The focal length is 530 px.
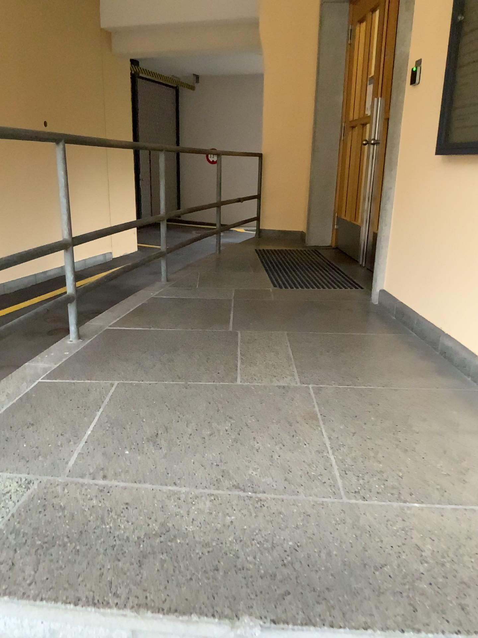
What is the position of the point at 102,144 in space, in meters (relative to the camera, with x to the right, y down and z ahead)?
(-0.69, -0.85, 2.68)

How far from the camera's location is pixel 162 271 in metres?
3.61

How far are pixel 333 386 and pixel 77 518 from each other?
3.65 ft

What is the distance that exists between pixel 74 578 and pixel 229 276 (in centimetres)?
300

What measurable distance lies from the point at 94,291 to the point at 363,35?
129 inches

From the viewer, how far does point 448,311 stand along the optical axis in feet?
8.03

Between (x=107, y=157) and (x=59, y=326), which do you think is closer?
(x=59, y=326)

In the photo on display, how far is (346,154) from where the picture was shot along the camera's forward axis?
4789mm

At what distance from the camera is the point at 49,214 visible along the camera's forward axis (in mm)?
2215

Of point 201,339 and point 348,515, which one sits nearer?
point 348,515

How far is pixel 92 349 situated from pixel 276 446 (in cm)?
113

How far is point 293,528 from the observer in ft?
4.12

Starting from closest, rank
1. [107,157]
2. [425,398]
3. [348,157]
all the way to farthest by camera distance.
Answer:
[425,398] → [107,157] → [348,157]

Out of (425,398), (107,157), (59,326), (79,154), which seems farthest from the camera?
(107,157)

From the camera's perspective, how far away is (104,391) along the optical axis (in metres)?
1.98

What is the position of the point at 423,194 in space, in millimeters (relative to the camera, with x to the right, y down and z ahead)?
(955, -606, 2729)

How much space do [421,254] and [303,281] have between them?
3.92 ft

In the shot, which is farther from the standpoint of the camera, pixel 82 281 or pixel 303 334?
pixel 303 334

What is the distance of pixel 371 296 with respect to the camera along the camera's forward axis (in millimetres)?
3379

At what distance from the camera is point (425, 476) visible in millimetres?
1474

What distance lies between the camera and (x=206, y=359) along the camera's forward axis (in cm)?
232

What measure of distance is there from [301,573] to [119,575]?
381 millimetres

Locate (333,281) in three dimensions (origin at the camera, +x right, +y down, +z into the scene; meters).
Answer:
(0.70, -0.22, 3.88)
